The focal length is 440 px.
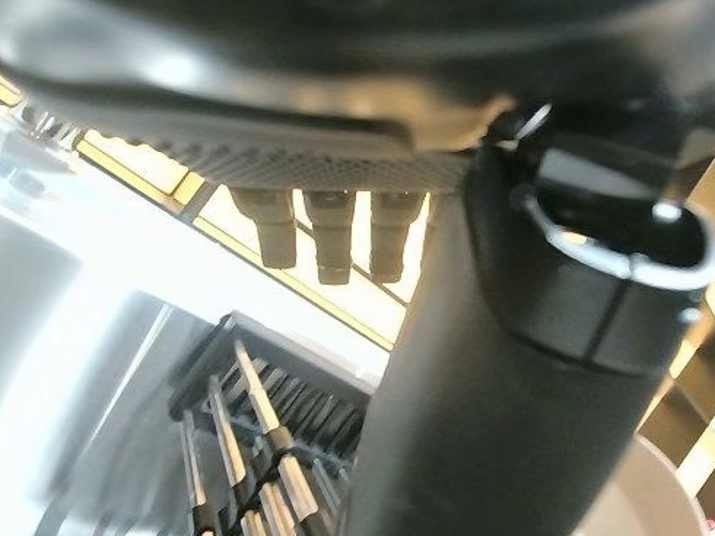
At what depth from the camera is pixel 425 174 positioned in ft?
0.24

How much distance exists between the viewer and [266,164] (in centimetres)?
7.3

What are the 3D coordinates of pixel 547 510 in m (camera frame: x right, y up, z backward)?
(0.027, -0.035, -0.059)

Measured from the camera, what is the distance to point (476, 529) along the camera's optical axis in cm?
6.3

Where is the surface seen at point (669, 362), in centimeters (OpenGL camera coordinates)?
(3.8, -1.1, -5.0)

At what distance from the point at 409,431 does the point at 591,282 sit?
0.110 feet

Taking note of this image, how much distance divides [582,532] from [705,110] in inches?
12.52

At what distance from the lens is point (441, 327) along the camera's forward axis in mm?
59

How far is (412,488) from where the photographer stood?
0.06m

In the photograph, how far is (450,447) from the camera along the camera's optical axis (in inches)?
2.35

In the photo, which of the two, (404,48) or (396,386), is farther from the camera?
(396,386)

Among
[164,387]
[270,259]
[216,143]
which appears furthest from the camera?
[164,387]

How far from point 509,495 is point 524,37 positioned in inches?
2.24

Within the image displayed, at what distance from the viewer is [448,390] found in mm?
58

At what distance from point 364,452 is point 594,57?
0.215 feet

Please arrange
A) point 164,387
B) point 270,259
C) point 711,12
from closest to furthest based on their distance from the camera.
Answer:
point 711,12, point 270,259, point 164,387

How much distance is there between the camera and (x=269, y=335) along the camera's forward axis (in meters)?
0.34

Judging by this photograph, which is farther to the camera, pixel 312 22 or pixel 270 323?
pixel 270 323

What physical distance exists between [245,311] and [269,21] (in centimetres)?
33.3

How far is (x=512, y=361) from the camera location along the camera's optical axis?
5.2 cm

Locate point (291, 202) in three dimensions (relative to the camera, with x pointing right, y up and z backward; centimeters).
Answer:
(-1.7, 1.7, -11.9)

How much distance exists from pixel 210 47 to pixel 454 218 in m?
0.03

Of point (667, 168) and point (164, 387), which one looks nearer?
point (667, 168)
